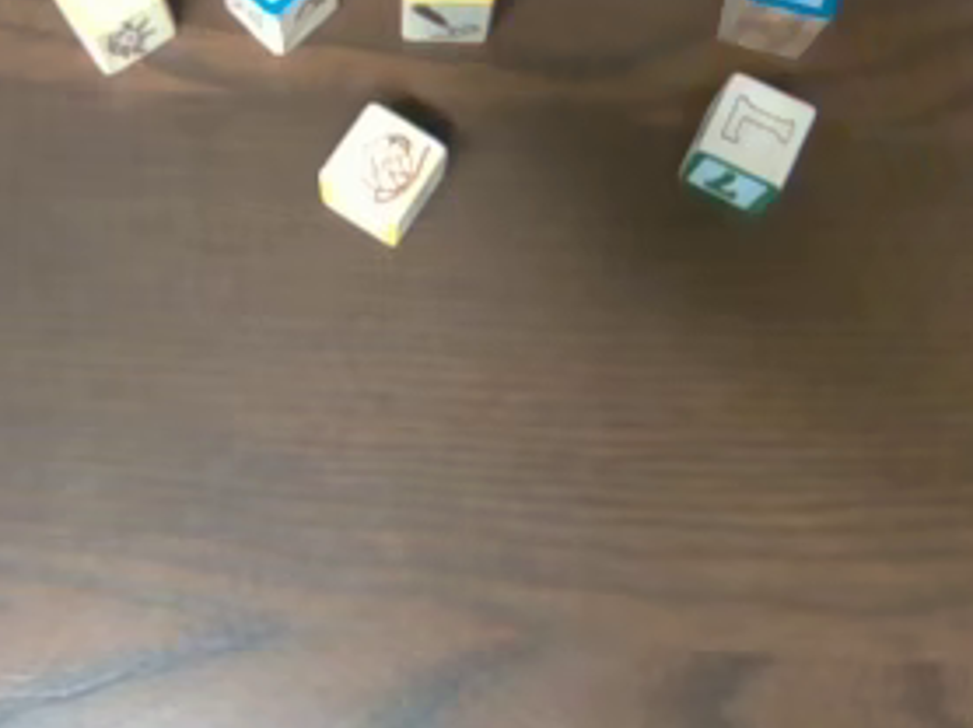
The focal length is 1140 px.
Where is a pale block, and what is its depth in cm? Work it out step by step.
Position in the image: (383, 173)
Endpoints: (351, 221), (413, 128)
Size in pixels = sqrt((413 - 351)^2 + (221 - 128)^2) = 112 px
True size: about 3.6 cm
Distance from the camera = focal length * true size / size in pixels = 1140 * 3.6 / 112 = 36.6 cm
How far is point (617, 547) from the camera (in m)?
0.374
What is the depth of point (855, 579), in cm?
37.4
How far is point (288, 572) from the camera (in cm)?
37.1
